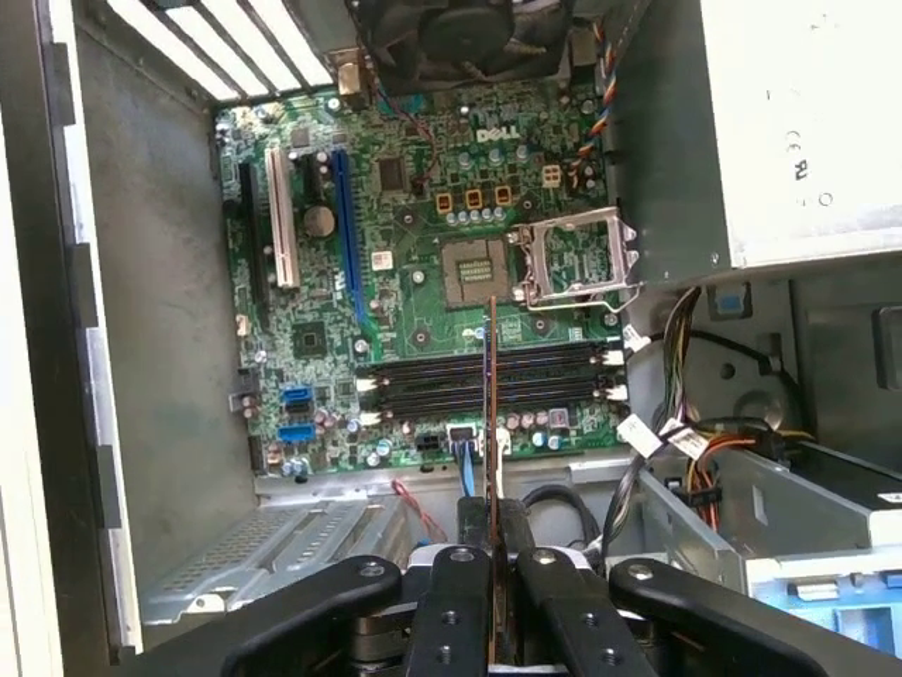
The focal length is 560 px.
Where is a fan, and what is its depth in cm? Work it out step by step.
Position in the image: (427, 45)
Opposite edges: (367, 47), (563, 47)
Size in pixels = 563 − 367 = 196 px
Physical size ≈ 9.4 cm
Depth = focal length × physical size / size in pixels = 560 × 9.4 / 196 = 26.9 cm
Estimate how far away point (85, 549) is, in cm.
20.8
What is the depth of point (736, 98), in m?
0.200
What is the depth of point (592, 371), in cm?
34.1
